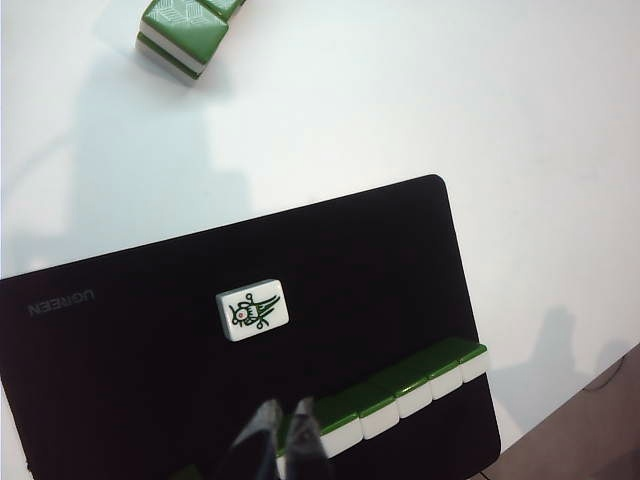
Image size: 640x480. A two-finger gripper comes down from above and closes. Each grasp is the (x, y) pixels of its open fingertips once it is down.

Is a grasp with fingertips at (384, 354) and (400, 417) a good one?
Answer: Yes

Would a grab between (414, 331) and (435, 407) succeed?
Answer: Yes

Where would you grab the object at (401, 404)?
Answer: [[376, 353], [408, 418]]

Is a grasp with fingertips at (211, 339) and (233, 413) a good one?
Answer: No

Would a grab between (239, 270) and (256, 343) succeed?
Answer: Yes

